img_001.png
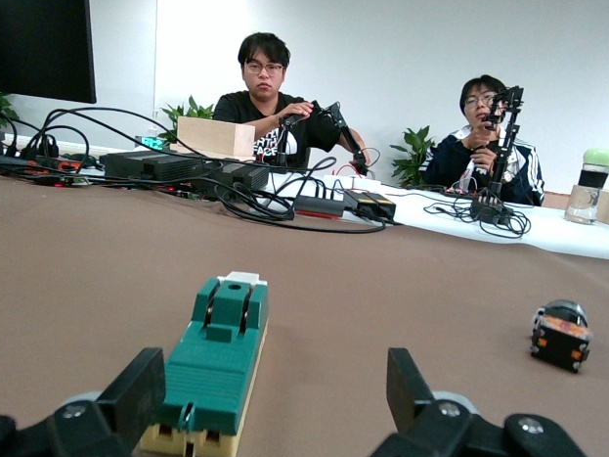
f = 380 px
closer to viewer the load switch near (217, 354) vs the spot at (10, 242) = The load switch near (217, 354).
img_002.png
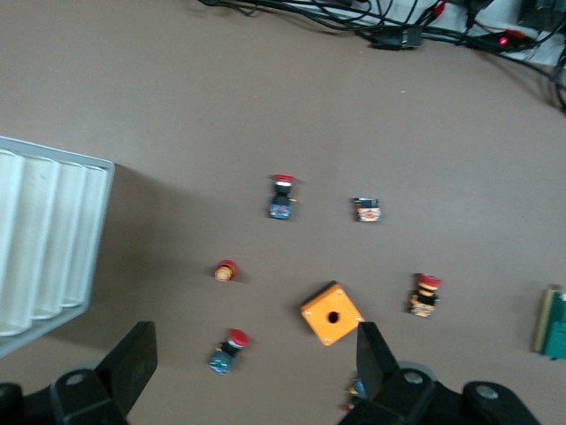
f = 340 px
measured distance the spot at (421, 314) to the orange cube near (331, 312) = 0.171 m.
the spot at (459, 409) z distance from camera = 0.099 m.
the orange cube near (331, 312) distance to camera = 0.591 m.
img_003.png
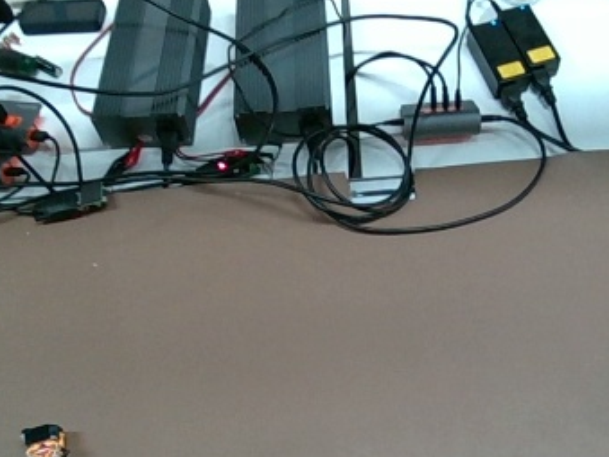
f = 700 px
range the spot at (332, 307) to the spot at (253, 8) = 0.440 m.
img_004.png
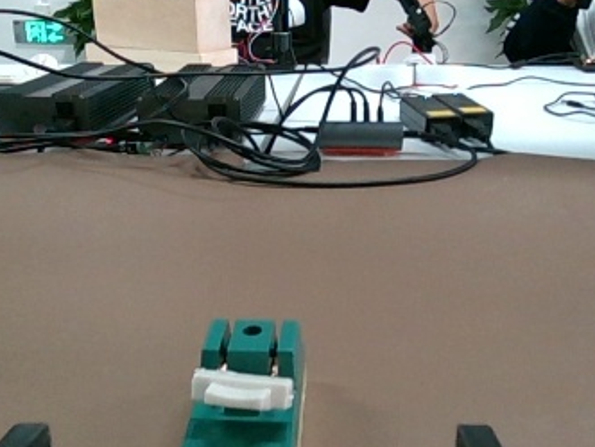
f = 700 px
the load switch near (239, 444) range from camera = 0.266 m.
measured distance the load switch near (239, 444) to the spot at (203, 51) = 1.022 m.
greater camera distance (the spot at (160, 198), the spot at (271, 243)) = The spot at (160, 198).
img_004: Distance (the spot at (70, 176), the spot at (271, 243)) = 0.265 m.
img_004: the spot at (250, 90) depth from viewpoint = 0.846 m.
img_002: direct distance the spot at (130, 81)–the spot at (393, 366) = 0.679 m.
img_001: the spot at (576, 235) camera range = 0.894 m.
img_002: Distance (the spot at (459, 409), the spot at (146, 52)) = 0.711 m.
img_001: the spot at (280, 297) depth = 0.353 m.
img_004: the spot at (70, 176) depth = 0.686 m.
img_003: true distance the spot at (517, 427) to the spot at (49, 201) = 0.613 m.
